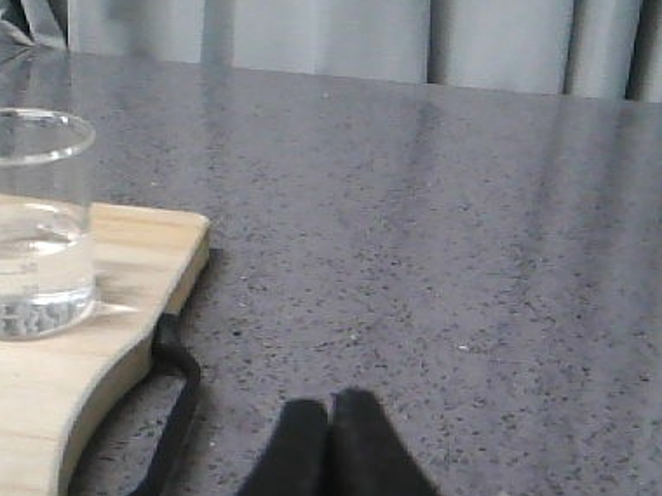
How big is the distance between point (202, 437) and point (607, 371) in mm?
149

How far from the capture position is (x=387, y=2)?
669 mm

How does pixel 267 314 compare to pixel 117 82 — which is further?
pixel 117 82

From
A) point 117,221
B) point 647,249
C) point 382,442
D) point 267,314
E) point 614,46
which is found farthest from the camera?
point 614,46

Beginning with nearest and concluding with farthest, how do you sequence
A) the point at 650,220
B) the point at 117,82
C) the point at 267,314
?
1. the point at 267,314
2. the point at 650,220
3. the point at 117,82

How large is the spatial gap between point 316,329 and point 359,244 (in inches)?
3.25

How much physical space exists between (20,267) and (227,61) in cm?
49.0

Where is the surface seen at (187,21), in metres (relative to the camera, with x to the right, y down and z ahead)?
(-0.119, -0.187, 0.703)

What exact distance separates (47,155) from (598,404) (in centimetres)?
19.6

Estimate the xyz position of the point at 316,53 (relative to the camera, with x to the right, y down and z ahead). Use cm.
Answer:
(-1.2, -15.9, 69.0)

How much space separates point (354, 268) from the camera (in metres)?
0.375

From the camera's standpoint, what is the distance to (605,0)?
659 millimetres

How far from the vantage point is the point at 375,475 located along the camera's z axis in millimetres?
92

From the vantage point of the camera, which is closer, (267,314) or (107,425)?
(107,425)

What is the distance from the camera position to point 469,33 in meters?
0.686

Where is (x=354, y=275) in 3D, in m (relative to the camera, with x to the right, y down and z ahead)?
(0.010, 0.012, 0.368)

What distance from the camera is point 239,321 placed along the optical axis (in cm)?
32.6

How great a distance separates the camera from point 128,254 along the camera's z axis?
1.081ft

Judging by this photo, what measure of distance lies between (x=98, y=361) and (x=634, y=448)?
0.170m

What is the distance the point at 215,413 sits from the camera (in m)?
0.273

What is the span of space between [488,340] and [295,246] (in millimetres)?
106

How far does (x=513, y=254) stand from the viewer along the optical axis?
15.76 inches

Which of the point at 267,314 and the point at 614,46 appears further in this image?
the point at 614,46
